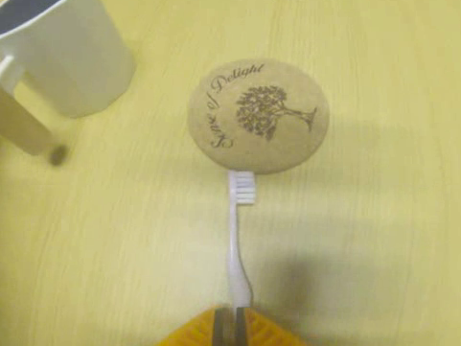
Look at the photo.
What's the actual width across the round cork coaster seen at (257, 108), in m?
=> 0.080 metres
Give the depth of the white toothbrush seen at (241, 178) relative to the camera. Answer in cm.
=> 15.4 centimetres
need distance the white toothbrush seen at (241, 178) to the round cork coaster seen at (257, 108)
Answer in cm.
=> 4.8 centimetres
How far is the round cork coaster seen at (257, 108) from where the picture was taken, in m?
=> 0.168 metres
